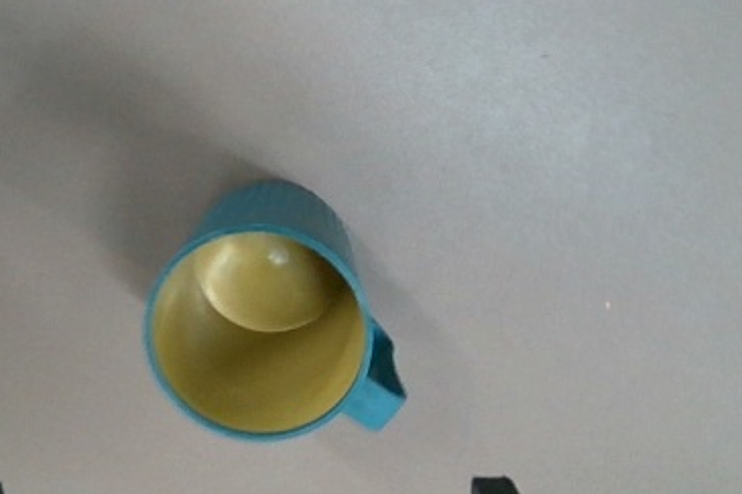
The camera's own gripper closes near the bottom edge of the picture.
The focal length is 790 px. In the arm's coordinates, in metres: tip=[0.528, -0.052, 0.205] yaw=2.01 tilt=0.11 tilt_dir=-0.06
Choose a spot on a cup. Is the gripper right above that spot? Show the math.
Cup: pixel (267, 344)
Spot straight below the gripper: (283, 258)
Offset right in the picture: about -0.006 m
Offset up in the picture: about -0.034 m
Picture right, in the arm's axes = (cos(yaw), sin(yaw)) = (cos(2.01), sin(2.01)) = (-0.425, 0.905)
Picture up, in the arm's axes = (-sin(yaw), cos(yaw)) = (-0.905, -0.425)
Move = offset right * picture right + offset up * picture up = -0.006 * (-0.425, 0.905) + (-0.034) * (-0.905, -0.425) = (0.033, 0.009) m
New position = tip + move = (0.528, -0.052) + (0.033, 0.009) = (0.561, -0.043) m
Length of the move = sqrt(0.033^2 + 0.009^2) = 0.034 m
Lined up (within 0.02 m)? 0.034 >= 0.02, so no
